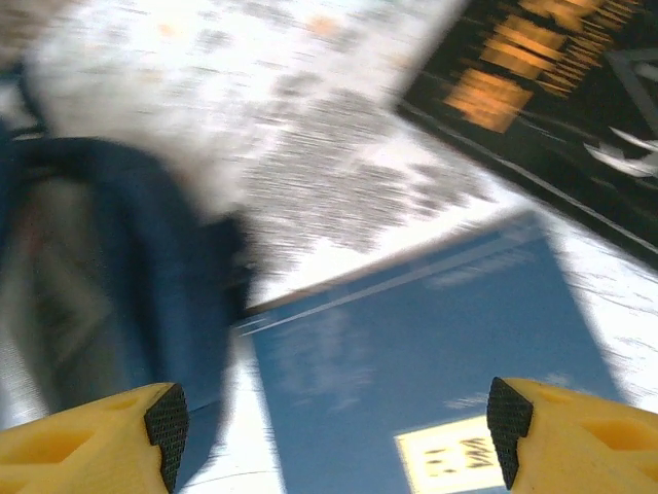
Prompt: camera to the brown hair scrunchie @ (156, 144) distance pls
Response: Brown hair scrunchie not found.

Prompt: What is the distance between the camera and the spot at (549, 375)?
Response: 18.8 cm.

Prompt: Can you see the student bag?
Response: Yes.

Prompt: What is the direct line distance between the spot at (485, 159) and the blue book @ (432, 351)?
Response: 10.4 cm.

